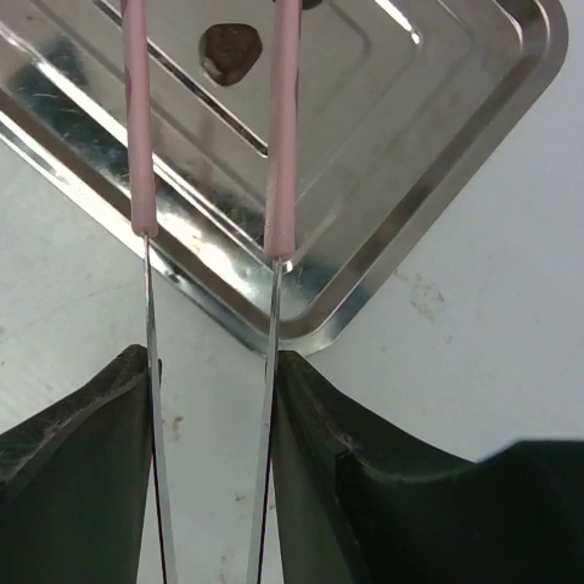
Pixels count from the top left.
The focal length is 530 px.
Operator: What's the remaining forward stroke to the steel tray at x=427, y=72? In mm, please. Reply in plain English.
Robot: The forward offset of the steel tray at x=427, y=72 from the gripper's fingertips along the gripper's axis is 201 mm.
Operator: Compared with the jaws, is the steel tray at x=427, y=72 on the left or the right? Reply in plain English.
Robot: The steel tray at x=427, y=72 is positioned to the gripper's right.
